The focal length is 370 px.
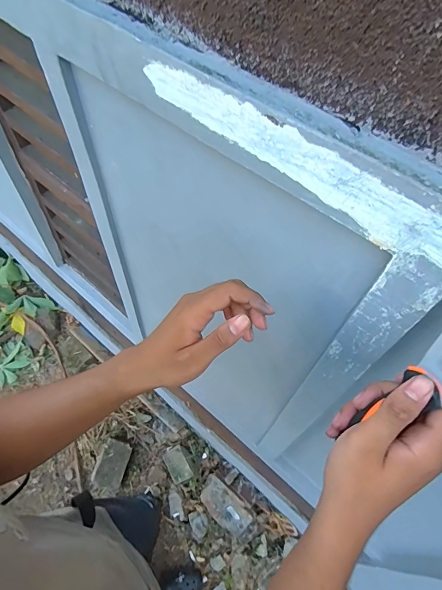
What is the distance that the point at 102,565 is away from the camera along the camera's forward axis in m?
0.364

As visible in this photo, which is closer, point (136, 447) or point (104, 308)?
point (104, 308)

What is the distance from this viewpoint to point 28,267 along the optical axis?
1.822 metres

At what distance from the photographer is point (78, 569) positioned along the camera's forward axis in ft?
1.054

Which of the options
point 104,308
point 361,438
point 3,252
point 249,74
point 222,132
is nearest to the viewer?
point 361,438

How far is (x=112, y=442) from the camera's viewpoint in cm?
140.3

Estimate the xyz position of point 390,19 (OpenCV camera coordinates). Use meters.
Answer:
(0.098, -0.160, 0.217)

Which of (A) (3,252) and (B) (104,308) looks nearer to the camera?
(B) (104,308)

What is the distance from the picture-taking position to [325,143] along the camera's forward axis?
26.9 centimetres

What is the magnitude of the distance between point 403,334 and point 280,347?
232 millimetres

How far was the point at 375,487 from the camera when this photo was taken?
0.264 metres

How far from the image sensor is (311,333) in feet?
1.513

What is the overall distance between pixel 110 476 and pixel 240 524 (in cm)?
50.8

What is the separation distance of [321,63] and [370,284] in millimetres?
180

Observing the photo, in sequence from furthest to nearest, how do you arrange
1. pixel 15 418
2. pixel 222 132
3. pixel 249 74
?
pixel 15 418 → pixel 222 132 → pixel 249 74

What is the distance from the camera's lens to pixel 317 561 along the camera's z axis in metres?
0.282

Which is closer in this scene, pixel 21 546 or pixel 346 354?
pixel 21 546

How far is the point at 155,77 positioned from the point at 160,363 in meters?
0.266

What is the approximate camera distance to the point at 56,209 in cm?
100.0

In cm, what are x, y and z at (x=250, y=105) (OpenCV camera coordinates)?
(2.3, -15.0, 29.6)

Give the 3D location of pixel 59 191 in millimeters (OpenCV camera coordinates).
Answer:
(-382, -244, 880)

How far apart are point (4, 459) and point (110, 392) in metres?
0.156

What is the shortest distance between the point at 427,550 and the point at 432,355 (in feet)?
2.041
